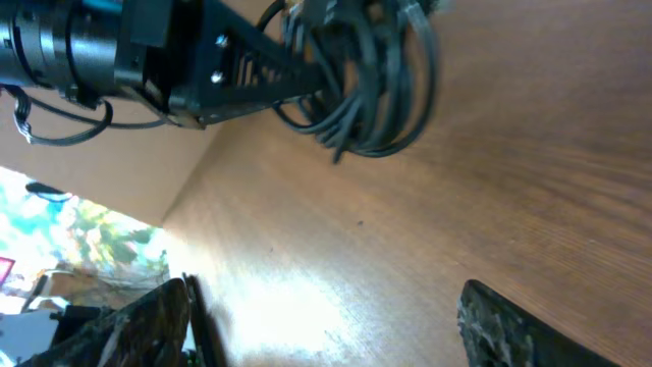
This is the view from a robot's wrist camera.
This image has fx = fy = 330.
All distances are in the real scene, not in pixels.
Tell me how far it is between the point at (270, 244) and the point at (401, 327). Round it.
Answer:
That's roughly 23cm.
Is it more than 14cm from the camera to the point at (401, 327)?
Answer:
yes
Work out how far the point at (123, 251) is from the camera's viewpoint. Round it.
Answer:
I'd say 232cm.
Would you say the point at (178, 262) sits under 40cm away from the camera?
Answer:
no
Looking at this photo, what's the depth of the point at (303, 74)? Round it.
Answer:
Depth: 21cm.
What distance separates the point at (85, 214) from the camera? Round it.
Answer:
I'd estimate 216cm.
